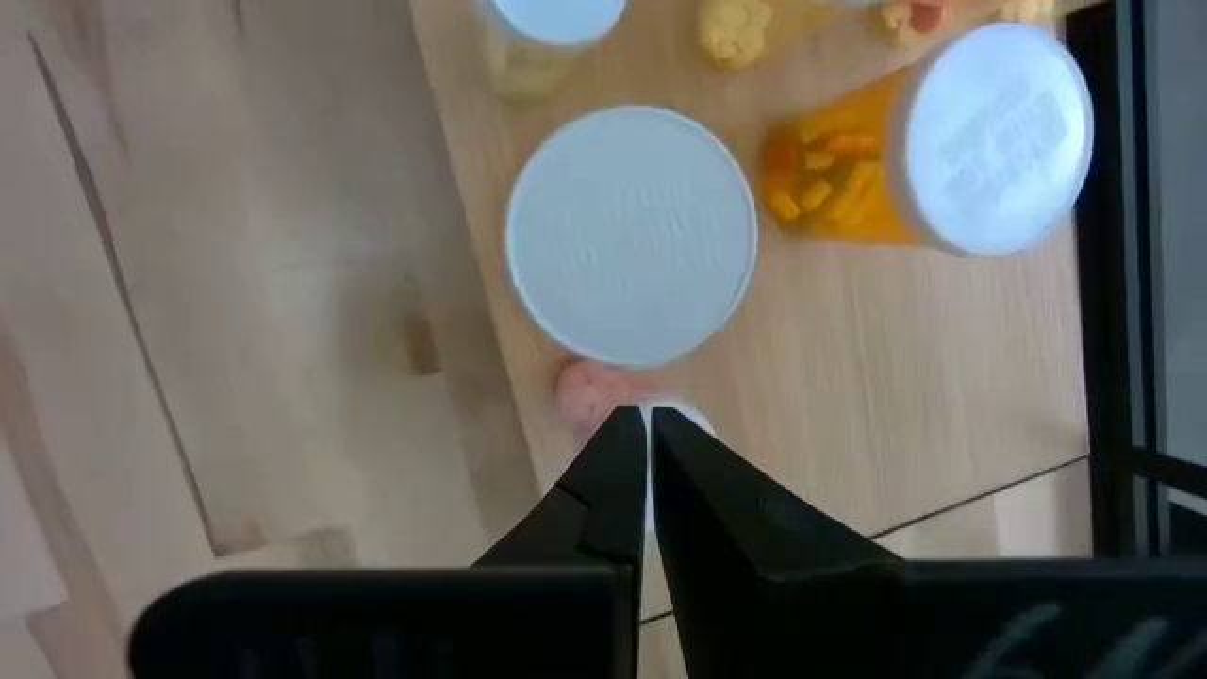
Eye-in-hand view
Project the centers of the larger orange pill bottle at (940, 161) and the wide white cap at (630, 238) onto the image's horizontal axis. Which end of the resulting interval, right or left, comes from the wide white cap at (630, 238)?
left
Treating the picture as a map oriented with south at the top, which is further south: the large white cap at (991, 129) or the wide white cap at (630, 238)?
the large white cap
In top-left-origin pixel coordinates, would checking whether the y of the large white cap at (991, 129) exceeds the y of the wide white cap at (630, 238) return true?
no
Answer false or true: the wide white cap at (630, 238) is to the right of the large white cap at (991, 129).
false
